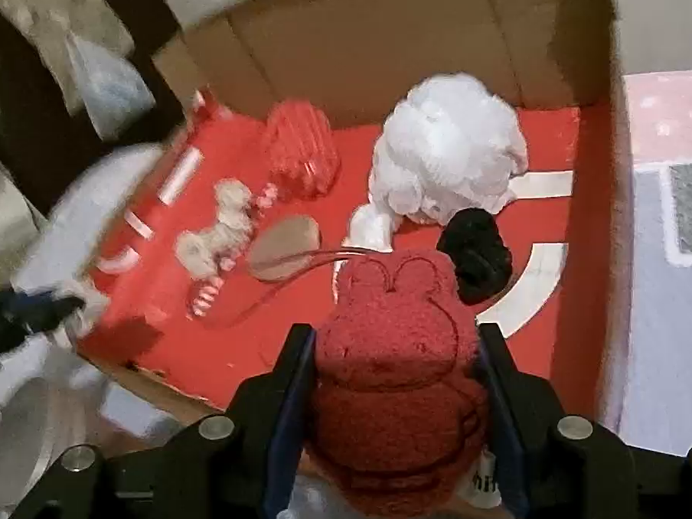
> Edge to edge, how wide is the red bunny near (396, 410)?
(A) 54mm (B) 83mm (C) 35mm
(C) 35mm
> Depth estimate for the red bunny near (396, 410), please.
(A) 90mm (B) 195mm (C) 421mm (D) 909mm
(A) 90mm
